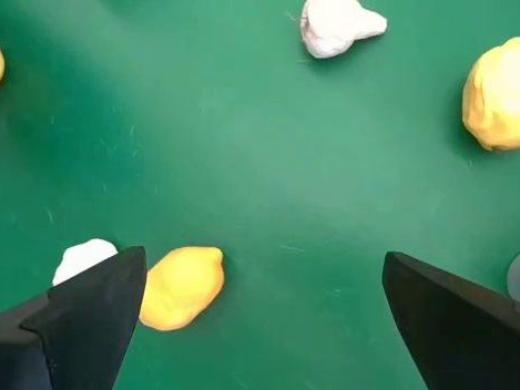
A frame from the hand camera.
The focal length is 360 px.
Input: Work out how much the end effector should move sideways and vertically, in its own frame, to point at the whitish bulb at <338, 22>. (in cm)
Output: right 6.2 cm / up 8.5 cm
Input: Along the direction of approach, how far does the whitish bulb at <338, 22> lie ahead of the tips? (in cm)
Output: approx. 18.0 cm
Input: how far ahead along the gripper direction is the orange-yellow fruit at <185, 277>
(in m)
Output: approx. 0.121 m
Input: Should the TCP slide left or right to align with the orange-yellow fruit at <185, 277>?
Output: left
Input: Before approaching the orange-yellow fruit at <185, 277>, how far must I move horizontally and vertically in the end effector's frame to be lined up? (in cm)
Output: left 4.4 cm / down 8.2 cm
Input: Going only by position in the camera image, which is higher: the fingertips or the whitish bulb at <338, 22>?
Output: the whitish bulb at <338, 22>
